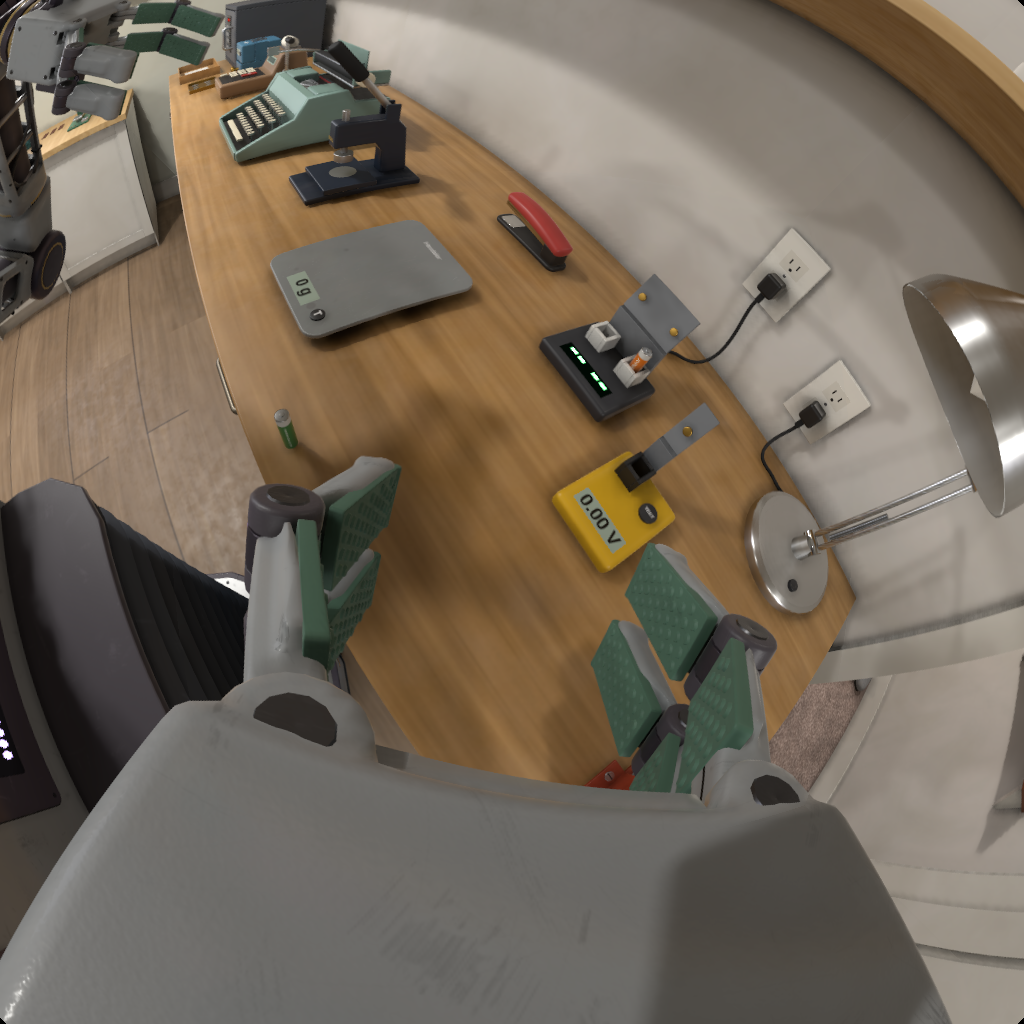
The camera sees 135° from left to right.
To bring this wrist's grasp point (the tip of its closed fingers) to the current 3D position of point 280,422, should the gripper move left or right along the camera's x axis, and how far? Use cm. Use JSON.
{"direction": "left", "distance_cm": 19.4}

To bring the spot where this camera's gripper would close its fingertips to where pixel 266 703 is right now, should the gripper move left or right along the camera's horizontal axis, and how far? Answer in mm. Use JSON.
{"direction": "left", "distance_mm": 21}

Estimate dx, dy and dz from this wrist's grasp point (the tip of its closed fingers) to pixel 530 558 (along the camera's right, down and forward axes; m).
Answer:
(0.019, 0.019, 0.272)

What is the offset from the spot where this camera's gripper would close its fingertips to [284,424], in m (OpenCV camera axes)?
(-0.192, -0.099, 0.204)

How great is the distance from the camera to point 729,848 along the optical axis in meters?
0.030

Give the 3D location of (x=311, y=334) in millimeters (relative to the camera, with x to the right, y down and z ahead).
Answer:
(-211, -187, 398)

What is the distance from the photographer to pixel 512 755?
33.2cm

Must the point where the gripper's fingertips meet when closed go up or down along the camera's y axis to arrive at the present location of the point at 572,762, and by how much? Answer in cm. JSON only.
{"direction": "down", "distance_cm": 20.0}

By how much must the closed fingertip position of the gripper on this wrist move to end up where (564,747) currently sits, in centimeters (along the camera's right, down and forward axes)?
(4.9, 18.5, 21.8)

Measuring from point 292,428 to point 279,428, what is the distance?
0.014m

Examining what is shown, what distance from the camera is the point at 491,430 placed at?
0.435 meters

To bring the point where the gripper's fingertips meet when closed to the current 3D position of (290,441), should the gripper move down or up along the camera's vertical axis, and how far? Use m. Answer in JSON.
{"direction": "up", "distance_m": 0.089}

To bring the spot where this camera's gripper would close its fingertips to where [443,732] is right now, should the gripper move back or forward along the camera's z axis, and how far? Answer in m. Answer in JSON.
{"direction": "forward", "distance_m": 0.197}

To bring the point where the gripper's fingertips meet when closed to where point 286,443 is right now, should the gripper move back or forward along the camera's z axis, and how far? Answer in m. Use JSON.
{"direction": "forward", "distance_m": 0.233}

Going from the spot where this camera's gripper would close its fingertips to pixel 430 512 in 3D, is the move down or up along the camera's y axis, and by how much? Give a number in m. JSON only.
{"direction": "up", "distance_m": 0.024}

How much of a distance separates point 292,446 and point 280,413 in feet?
0.154

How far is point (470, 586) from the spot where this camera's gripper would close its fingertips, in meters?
0.254

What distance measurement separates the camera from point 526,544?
1.322ft

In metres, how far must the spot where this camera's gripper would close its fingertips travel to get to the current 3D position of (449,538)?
0.263

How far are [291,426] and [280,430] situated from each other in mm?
11
